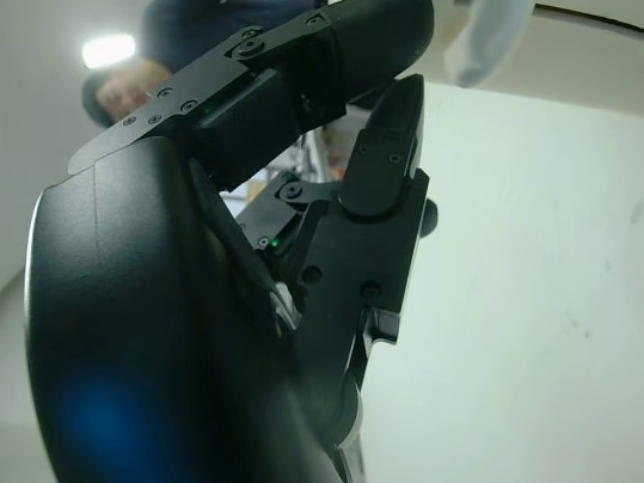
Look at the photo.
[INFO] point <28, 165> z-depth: 9.2 feet
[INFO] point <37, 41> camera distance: 8.8 feet
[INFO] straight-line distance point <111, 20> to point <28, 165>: 4.8 feet
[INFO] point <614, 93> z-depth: 0.5 feet
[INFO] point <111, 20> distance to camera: 9.8 feet
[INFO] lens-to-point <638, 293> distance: 0.6 feet
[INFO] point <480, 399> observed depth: 1.0 feet
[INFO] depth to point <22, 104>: 8.8 feet
